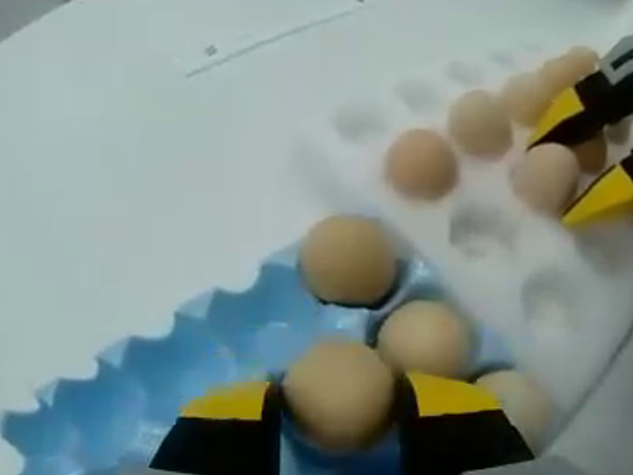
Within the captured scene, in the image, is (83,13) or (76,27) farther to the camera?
(83,13)

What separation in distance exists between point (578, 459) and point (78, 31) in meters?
0.77

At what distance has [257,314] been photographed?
0.17 m

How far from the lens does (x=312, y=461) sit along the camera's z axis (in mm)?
125

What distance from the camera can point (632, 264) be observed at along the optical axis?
0.16 m

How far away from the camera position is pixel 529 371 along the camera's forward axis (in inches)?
5.45

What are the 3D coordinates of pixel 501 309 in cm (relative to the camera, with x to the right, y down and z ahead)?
(8.3, 3.4, 15.7)

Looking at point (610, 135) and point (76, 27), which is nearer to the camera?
point (610, 135)

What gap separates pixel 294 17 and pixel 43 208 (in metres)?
0.34

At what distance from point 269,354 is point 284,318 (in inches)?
0.81

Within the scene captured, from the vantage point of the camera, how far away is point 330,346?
0.410 ft

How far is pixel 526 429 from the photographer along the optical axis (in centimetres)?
11.3

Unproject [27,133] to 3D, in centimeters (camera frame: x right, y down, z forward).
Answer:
(-32.3, -10.5, 32.1)

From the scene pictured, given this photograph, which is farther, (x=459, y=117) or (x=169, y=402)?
(x=459, y=117)

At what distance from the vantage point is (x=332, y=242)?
160mm

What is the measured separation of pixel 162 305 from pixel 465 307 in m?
0.16

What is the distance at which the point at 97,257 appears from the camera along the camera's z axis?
0.745ft
